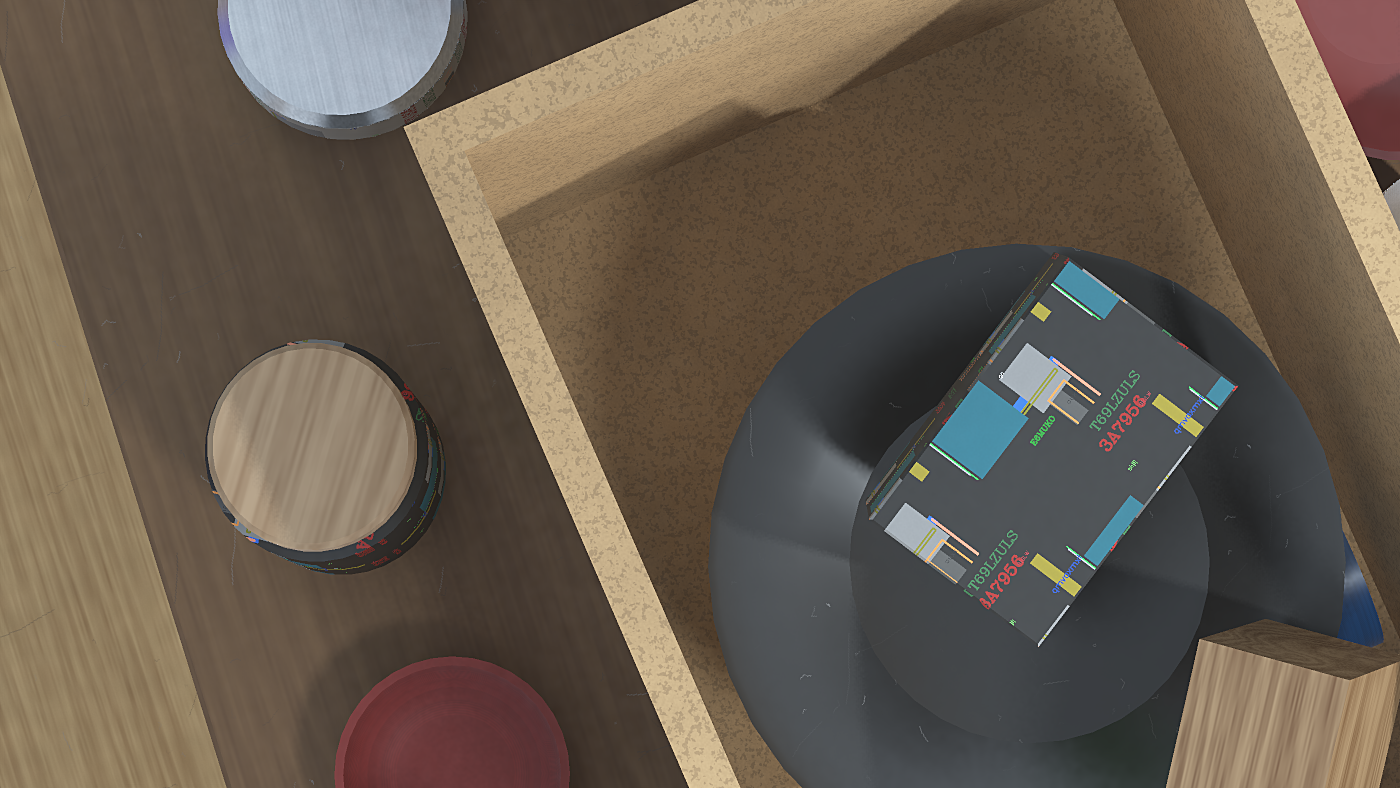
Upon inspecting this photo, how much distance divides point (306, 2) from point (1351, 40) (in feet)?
1.202

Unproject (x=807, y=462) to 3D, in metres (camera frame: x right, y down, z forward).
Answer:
(0.035, 0.022, 1.354)

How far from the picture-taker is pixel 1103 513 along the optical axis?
1.251m

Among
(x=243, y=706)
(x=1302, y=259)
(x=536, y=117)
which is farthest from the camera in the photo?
(x=243, y=706)

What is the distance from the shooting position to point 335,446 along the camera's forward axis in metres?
1.323

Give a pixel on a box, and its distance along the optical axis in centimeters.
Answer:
(1048, 447), 125.0 centimeters

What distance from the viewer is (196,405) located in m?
1.450

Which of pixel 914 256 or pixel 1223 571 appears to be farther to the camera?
pixel 914 256

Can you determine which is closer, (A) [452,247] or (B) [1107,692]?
(B) [1107,692]

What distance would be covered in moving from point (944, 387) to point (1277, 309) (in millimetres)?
130

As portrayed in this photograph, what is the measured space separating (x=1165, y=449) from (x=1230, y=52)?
0.134 metres

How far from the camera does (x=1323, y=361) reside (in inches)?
53.57

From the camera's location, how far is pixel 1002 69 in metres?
1.457

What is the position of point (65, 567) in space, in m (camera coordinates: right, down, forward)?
(-0.360, 0.098, 2.345)

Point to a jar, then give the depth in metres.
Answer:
(325, 457), 1.323 metres

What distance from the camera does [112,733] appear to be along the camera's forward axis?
7.668ft

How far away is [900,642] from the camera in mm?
1356

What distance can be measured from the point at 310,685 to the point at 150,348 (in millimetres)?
131

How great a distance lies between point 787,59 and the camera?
1329 mm
